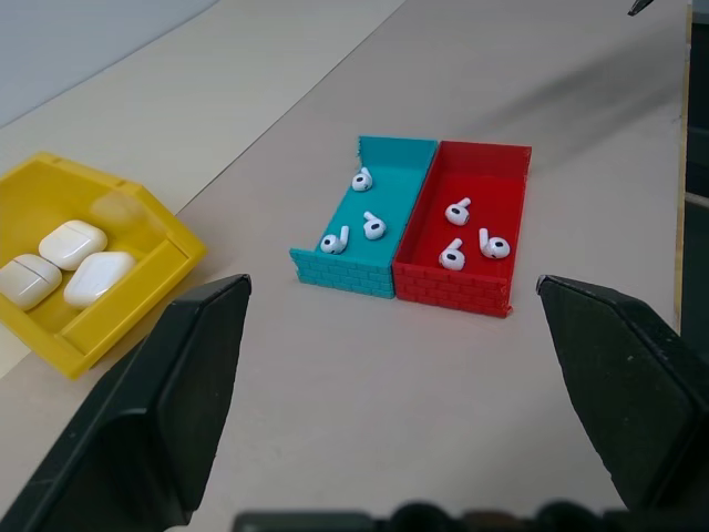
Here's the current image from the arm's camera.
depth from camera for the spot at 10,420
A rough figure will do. 26 cm.
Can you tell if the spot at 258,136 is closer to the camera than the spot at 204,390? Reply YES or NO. NO.
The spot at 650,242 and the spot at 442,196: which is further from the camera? The spot at 442,196.
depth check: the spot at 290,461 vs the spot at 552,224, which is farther The spot at 552,224.
